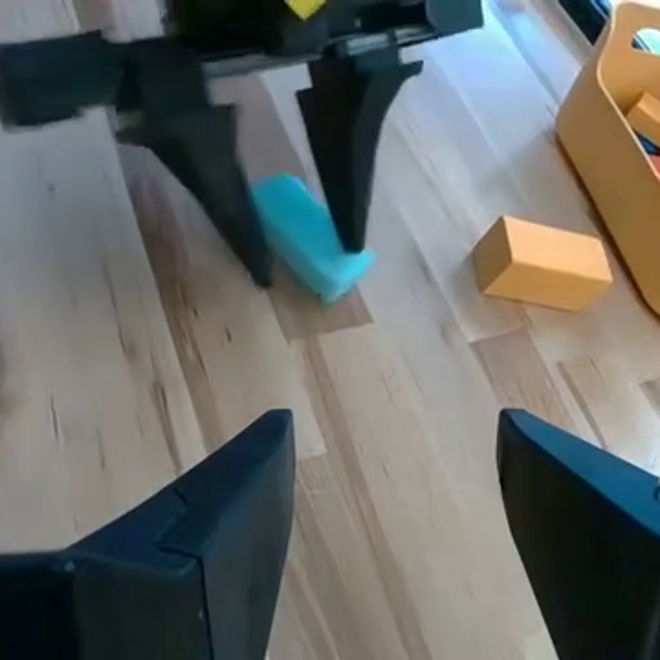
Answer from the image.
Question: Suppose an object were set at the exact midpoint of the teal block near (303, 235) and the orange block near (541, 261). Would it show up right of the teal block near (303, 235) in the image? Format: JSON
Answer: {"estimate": "yes"}

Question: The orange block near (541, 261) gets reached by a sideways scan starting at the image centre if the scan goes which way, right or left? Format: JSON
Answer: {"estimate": "right"}

